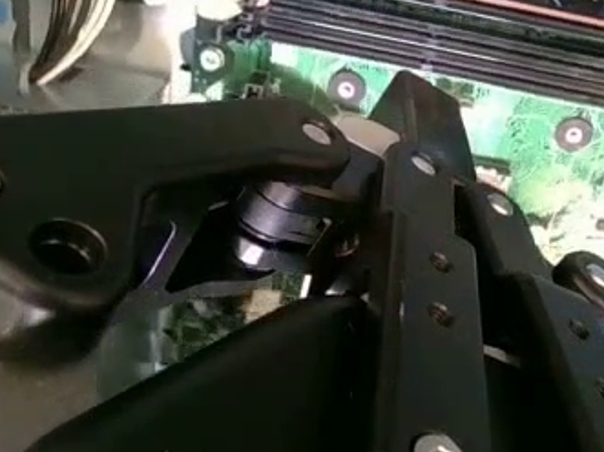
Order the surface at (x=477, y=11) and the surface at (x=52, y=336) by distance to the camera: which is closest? the surface at (x=52, y=336)
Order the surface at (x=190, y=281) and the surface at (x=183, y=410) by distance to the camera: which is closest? the surface at (x=183, y=410)
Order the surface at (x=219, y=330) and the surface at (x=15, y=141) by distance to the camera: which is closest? the surface at (x=15, y=141)
